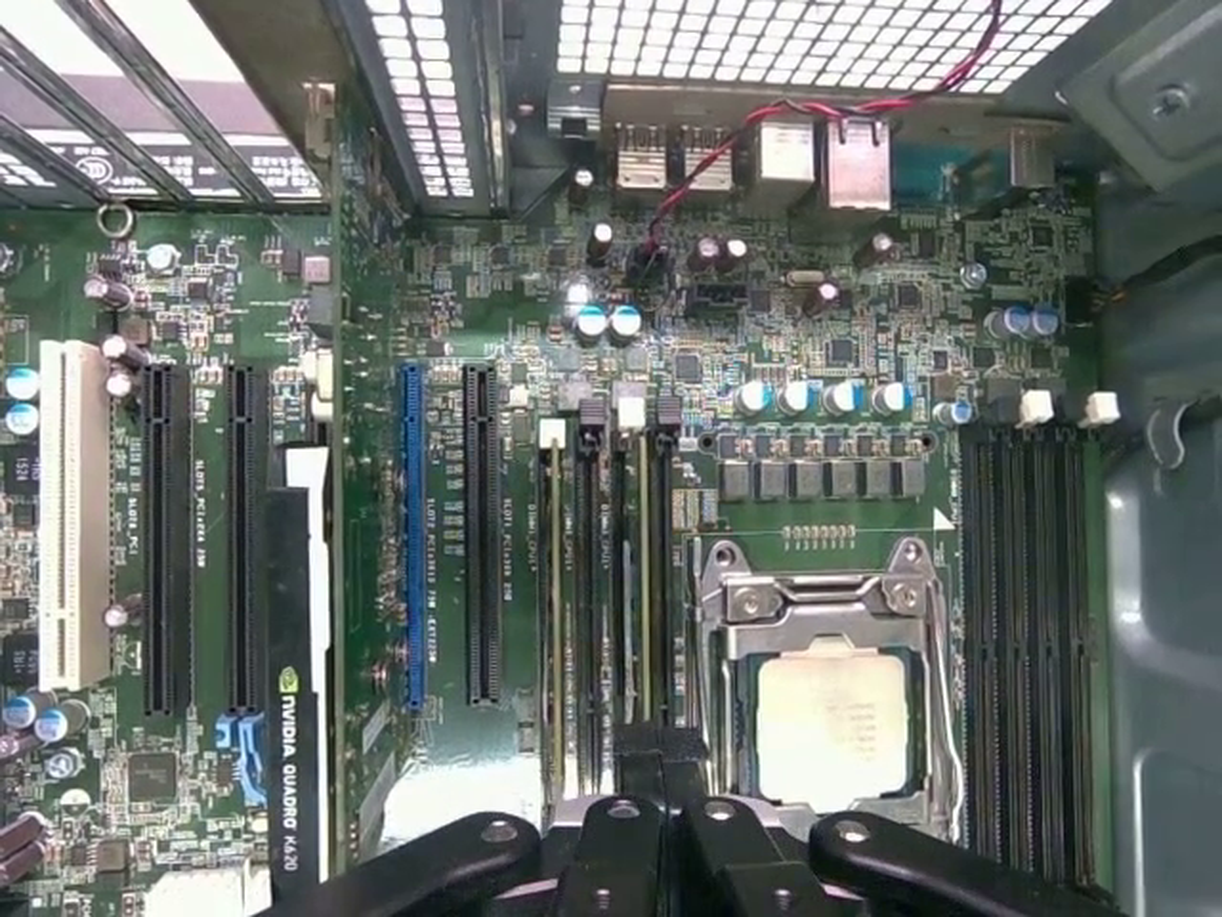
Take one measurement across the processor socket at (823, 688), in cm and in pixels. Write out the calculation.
True size ≈ 7.2 cm
Endpoints: (701, 691), (948, 686)
Apparent size = √((948 - 701)² + (691 - 686)²) = 247 px
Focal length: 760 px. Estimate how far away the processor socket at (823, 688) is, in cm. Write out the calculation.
Distance = focal length × true size / apparent size = 760 × 7.2 / 247 = 22.2 cm
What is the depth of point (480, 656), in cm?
20.4
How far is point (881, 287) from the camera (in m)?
0.222
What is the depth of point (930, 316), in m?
0.224
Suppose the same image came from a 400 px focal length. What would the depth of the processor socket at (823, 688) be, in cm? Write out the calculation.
Distance = focal length × true size / apparent size = 400 × 7.2 / 247 = 11.7 cm
